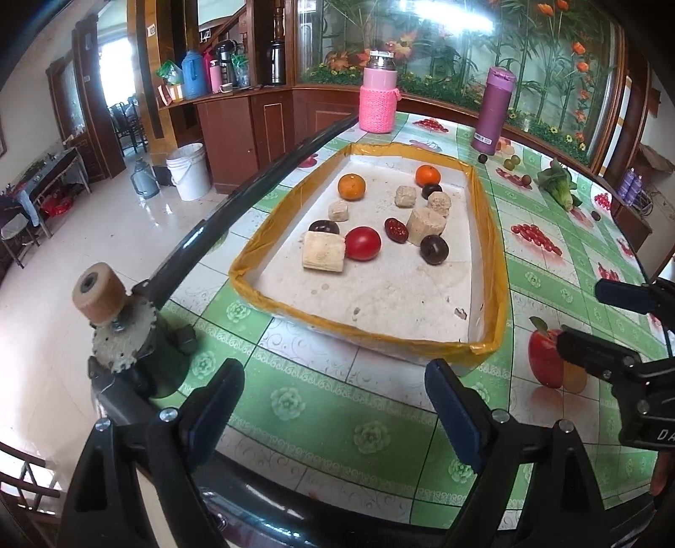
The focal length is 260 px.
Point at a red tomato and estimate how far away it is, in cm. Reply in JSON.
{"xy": [363, 243], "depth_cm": 21.4}
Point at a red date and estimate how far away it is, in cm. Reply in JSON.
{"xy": [395, 230], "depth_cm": 23.8}
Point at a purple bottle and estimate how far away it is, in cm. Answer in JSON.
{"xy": [490, 111], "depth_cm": 38.3}
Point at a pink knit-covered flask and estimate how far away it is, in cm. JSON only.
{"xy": [376, 99], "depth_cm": 40.2}
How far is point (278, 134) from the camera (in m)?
1.302
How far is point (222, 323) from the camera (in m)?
0.187
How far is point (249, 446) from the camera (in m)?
0.132
